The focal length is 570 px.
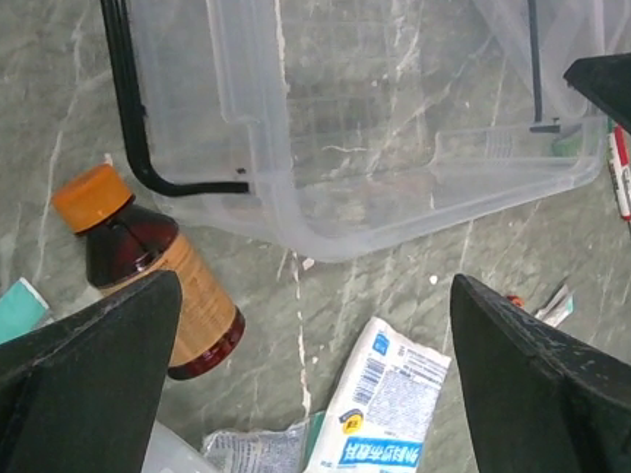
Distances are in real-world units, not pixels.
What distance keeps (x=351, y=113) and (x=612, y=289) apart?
0.382 metres

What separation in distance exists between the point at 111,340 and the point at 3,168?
0.171 meters

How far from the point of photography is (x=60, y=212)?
237mm

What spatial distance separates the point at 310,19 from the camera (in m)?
0.326

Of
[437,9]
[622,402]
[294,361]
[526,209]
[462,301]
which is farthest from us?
[526,209]

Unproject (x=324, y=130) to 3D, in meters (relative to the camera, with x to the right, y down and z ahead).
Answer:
(0.006, -0.063, 0.340)

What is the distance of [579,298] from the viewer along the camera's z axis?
53.4 cm

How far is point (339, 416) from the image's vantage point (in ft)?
1.124

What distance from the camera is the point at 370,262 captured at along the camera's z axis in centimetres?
37.1

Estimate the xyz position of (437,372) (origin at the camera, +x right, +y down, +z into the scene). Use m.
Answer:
(0.084, 0.094, 0.394)

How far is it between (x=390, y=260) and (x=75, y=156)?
0.678 ft

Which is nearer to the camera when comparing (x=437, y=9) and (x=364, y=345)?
(x=364, y=345)

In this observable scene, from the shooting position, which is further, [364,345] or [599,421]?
[364,345]

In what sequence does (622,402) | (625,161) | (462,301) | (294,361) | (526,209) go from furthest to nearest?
(625,161) → (526,209) → (294,361) → (462,301) → (622,402)

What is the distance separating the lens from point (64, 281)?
0.262 m

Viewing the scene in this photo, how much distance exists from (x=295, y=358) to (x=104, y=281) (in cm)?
13.9

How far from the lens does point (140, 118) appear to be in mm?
273

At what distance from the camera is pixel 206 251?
0.990ft

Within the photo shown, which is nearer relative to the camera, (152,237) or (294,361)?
(152,237)

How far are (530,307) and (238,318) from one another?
12.14 inches

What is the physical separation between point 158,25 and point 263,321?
0.544ft

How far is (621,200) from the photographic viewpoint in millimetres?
561

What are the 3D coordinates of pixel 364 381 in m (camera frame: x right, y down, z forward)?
(0.030, 0.088, 0.350)
